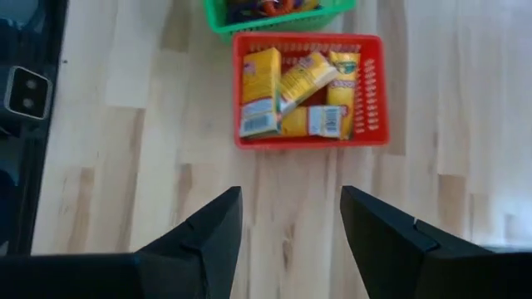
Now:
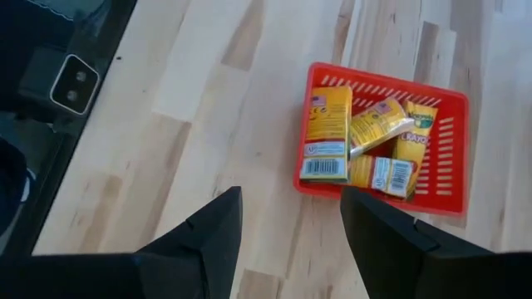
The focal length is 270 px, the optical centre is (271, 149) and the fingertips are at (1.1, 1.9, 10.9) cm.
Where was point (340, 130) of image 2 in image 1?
[268, 89]
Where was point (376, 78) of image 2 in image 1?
[297, 36]
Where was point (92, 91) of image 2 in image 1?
[46, 96]
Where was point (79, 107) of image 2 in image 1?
[38, 113]
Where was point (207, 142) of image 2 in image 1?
[162, 122]
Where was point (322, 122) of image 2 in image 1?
[253, 85]
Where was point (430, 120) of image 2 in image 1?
[353, 65]
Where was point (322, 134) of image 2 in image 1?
[253, 96]
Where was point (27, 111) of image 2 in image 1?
out of view
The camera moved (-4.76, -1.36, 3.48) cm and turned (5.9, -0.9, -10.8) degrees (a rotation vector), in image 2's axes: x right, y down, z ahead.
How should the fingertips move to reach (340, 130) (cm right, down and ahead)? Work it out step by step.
Match in image 1: (268, 89)
Lens distortion: small
With the camera's turn undone = (268, 89) rotated by (-5.9, 0.9, 10.8) degrees = (281, 118)
Disparity in x = 281 − 340 = -59 px
Pixels from centre = 281 − 271 = 10 px
Depth = (focal length × move right − pixels from centre × move ahead) / disparity = (270 × (-4.76) − 10 × 3.48) / (-59) = (-1285.2 − 34.8) / (-59) = -1320 / (-59) = 22.4 cm
Right of the camera = (x − centre x) × depth / focal length = (340 − 271) × 22.4 / 270 = 5.7 cm
Down from the camera = (y − centre y) × depth / focal length = (130 − 149) × 22.4 / 270 = -1.6 cm
Offset = (right, down, depth) − fingertips = (5.7, -1.6, 22.4) − (1.1, 1.9, 10.9) = (4.6, -3.5, 11.5) cm
Would the fingertips close on that exact spot? no
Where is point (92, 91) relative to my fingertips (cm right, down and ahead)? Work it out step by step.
Match in image 1: (46, 96)
Lens distortion: small, but the parallax is too slight for a reliable depth
Depth ≈ 24.6 cm
Right of the camera ≈ -16.5 cm
Down from the camera ≈ -5.3 cm
Offset = (right, down, depth) − fingertips = (-16.5, -5.3, 24.6) − (1.1, 1.9, 10.9) = (-17.6, -7.2, 13.7) cm
Would the fingertips close on that exact spot? no
